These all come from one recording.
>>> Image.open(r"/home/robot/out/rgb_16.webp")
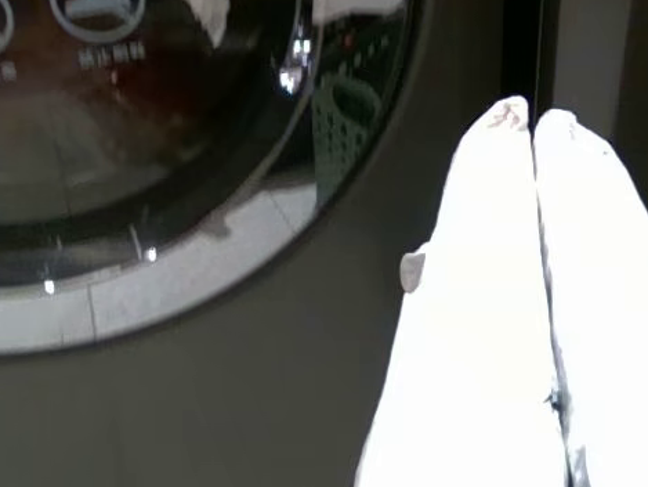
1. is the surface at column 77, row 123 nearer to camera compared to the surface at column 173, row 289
yes
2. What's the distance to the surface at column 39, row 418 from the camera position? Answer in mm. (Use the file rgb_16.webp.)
about 747 mm
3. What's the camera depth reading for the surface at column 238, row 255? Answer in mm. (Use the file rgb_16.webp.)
about 692 mm
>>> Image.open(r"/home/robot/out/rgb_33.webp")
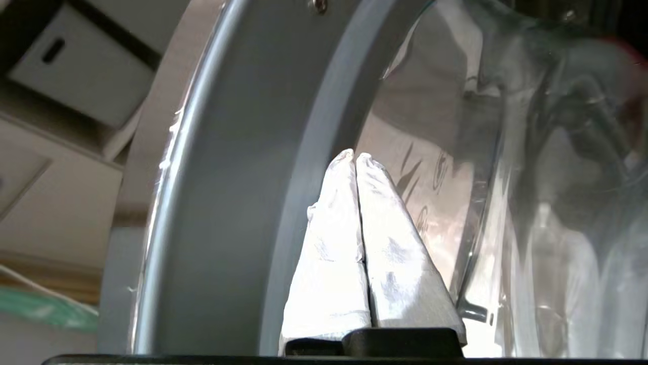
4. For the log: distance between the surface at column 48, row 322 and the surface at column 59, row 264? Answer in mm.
about 201 mm
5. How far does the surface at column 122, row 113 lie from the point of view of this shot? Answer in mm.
about 1034 mm
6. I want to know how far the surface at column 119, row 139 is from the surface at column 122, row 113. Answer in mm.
about 86 mm
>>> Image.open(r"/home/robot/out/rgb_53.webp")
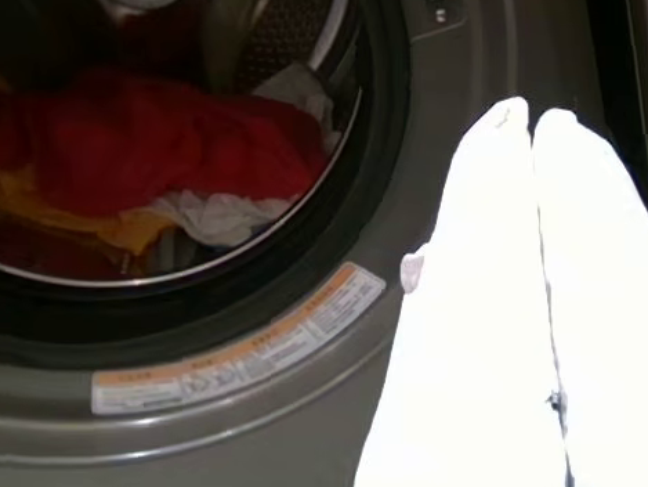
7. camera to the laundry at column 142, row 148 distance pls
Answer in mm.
about 973 mm
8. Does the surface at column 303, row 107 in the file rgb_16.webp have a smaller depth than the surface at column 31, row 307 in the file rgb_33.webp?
yes
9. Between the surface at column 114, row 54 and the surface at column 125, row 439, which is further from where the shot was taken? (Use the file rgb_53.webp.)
the surface at column 114, row 54
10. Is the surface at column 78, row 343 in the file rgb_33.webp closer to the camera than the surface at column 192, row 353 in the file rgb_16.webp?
no
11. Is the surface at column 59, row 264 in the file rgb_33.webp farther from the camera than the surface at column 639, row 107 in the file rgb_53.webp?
yes
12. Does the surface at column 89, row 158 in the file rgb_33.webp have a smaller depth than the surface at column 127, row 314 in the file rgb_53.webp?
no
